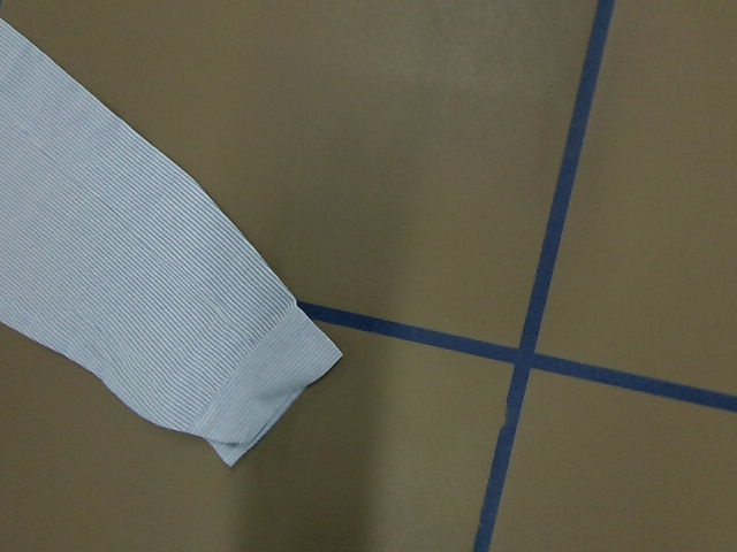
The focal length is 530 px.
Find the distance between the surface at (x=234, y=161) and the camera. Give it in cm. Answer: 34.5
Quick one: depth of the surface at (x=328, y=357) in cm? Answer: 33.6
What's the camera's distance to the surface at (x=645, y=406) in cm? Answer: 32.4
